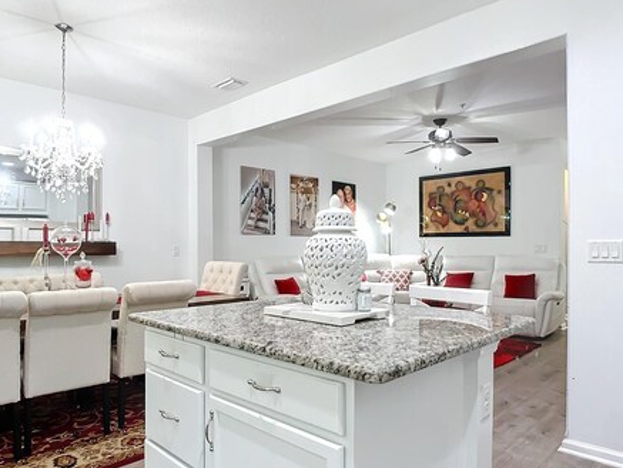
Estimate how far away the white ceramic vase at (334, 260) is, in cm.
142.8
